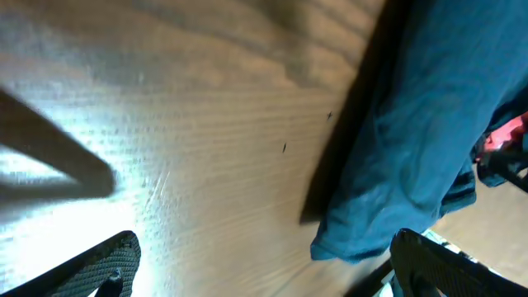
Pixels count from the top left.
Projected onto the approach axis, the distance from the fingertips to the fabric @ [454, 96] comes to 8 centimeters.
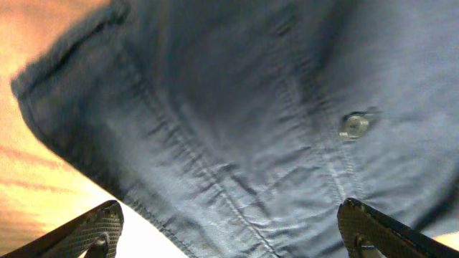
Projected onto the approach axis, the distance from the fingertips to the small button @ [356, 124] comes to 6 centimeters.
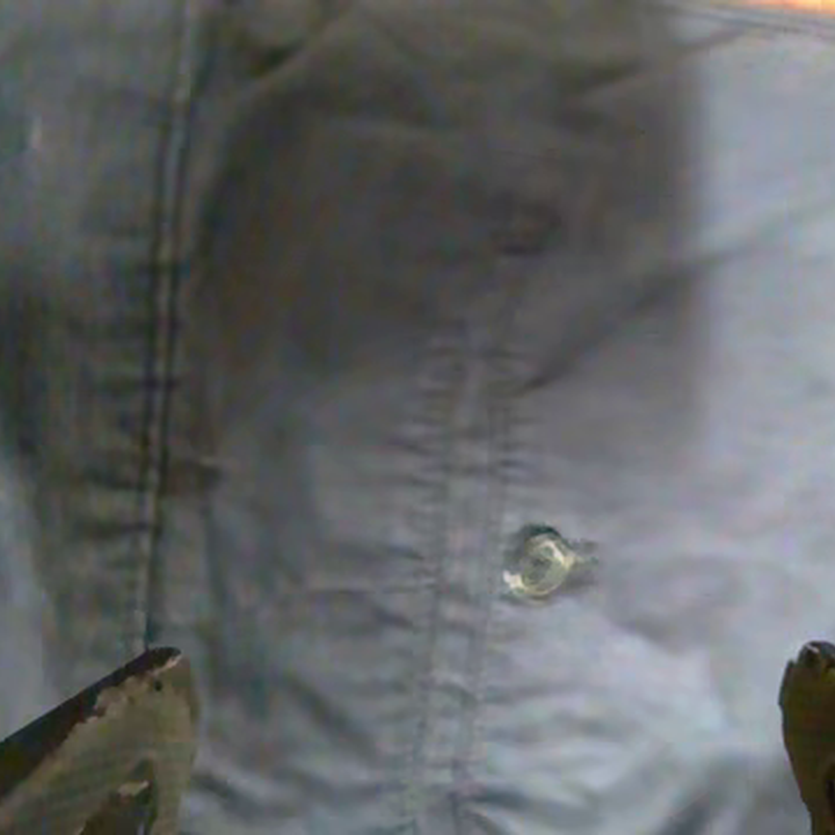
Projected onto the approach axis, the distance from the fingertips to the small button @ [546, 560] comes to 9 centimeters.
